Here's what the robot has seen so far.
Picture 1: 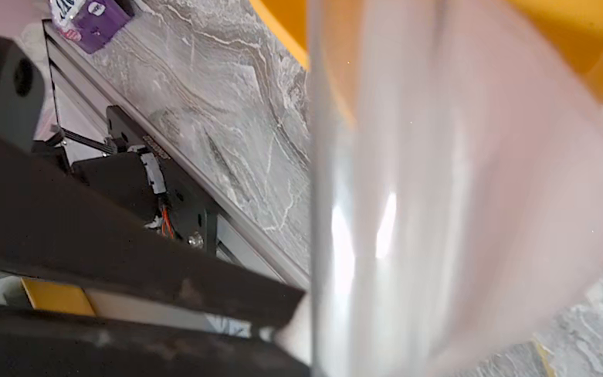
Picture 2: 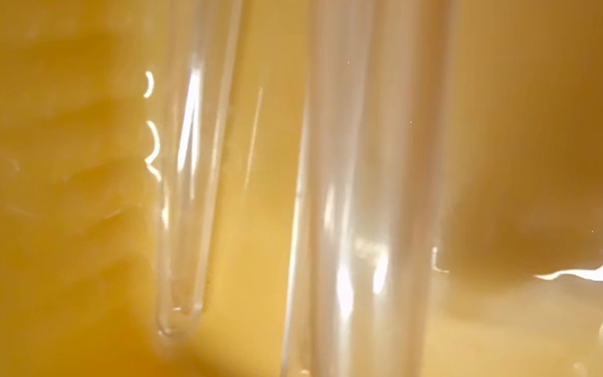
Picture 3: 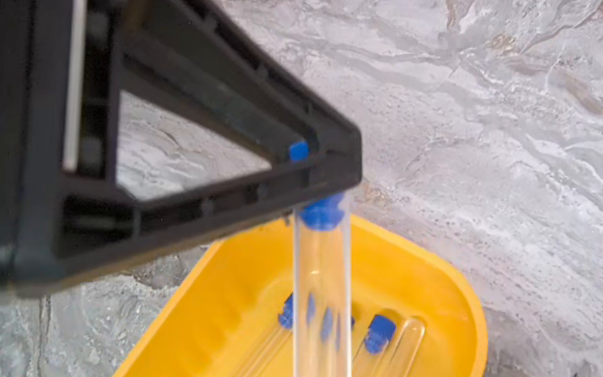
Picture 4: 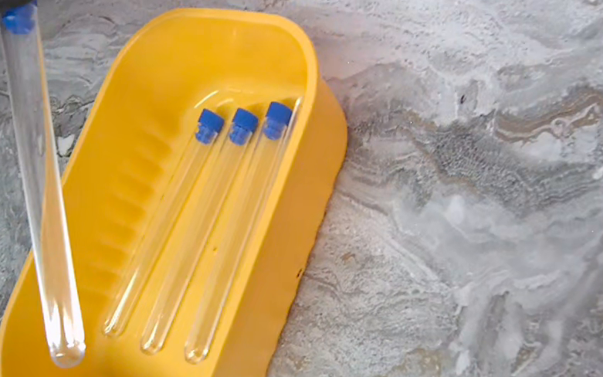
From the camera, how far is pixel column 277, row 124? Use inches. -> 13.4 inches
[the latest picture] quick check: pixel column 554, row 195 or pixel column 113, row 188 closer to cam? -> pixel column 554, row 195
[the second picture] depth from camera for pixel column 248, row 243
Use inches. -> 5.6 inches
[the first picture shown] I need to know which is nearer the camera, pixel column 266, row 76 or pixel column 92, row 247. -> pixel column 92, row 247
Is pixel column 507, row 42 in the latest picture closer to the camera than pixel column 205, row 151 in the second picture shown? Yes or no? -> no
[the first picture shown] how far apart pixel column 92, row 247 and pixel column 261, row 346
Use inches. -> 1.1 inches
